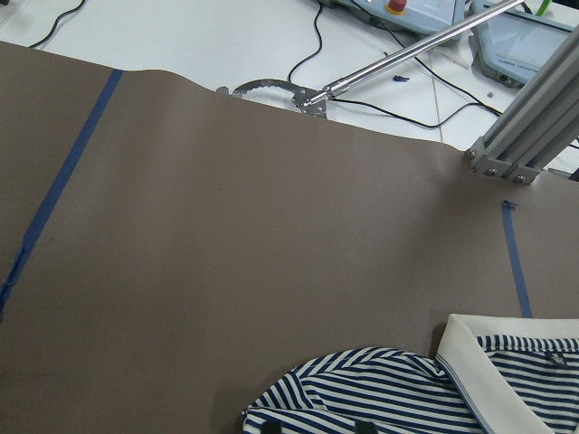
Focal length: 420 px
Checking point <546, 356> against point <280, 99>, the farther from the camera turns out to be point <280, 99>.
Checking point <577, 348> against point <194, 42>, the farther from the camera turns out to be point <194, 42>.
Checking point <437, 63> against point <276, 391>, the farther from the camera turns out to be point <437, 63>.
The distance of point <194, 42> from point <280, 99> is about 16.8 cm.
